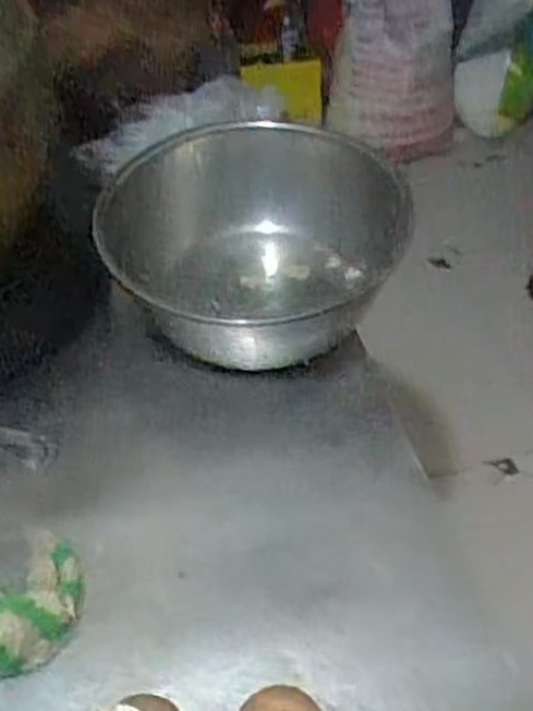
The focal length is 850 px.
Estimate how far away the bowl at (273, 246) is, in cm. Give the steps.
Edges: (92, 234), (414, 234)
True span ≈ 32.8 cm
Span in the image = 414 - 92 = 322 px
Depth = focal length · true span / span in the image = 850 · 32.8 / 322 = 86.6 cm
